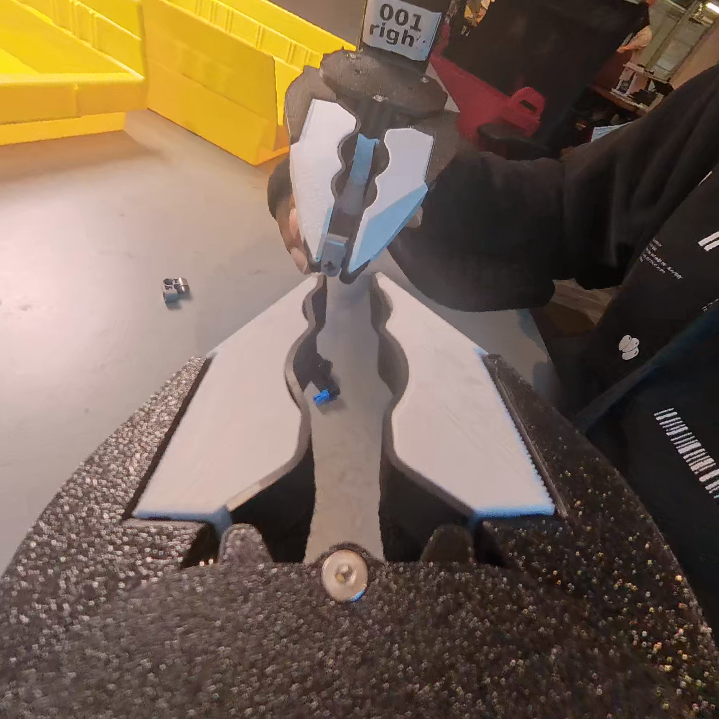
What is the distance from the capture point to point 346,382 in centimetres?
25.3

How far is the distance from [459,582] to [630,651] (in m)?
0.019

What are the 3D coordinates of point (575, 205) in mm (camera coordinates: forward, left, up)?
(352, -193, 141)

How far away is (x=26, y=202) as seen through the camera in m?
0.251

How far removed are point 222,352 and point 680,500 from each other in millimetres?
224

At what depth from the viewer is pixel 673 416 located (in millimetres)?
217

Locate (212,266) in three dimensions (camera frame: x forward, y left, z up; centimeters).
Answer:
(27.6, 10.4, 6.8)

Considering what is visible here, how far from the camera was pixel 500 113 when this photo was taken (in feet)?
3.061

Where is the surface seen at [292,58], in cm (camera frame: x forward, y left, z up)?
(47.7, 8.7, 38.8)

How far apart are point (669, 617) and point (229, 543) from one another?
0.195 ft

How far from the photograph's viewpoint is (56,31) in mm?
318

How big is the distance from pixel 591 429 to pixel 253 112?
1.221 ft

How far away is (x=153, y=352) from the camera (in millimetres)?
217

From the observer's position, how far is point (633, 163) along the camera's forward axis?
0.311 metres

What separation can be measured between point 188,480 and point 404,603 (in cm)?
4.0

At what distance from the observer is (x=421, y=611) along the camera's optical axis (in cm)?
5.2

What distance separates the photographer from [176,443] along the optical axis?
76mm
